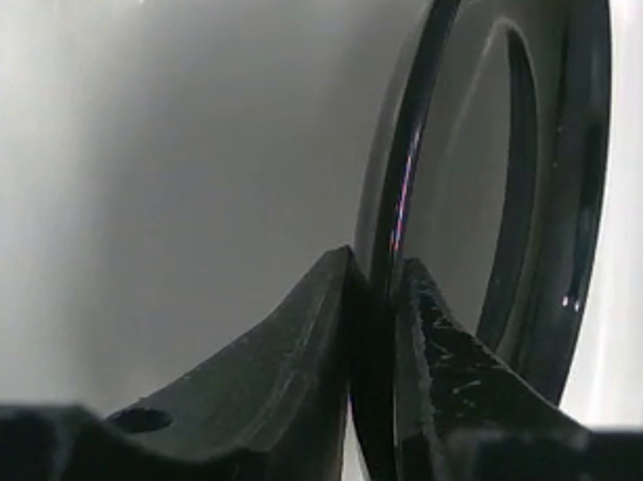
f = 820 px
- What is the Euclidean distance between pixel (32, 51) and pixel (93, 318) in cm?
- The distance is about 7.1 centimeters.
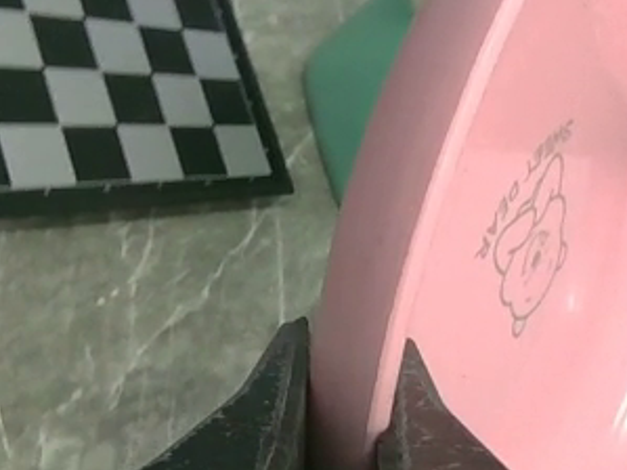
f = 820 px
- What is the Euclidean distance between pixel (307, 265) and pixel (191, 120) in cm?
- The distance is about 12.9 centimeters.
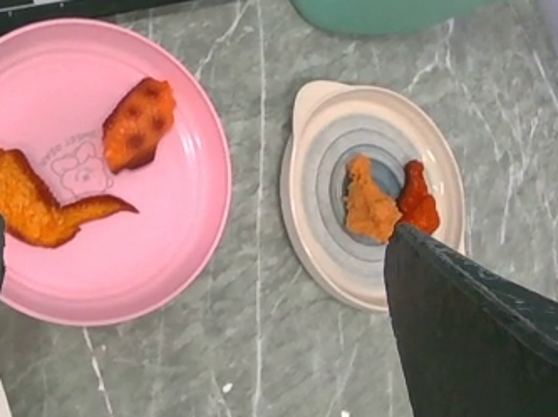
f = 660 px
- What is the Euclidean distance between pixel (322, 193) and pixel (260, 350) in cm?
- The distance is about 13.2 centimeters.
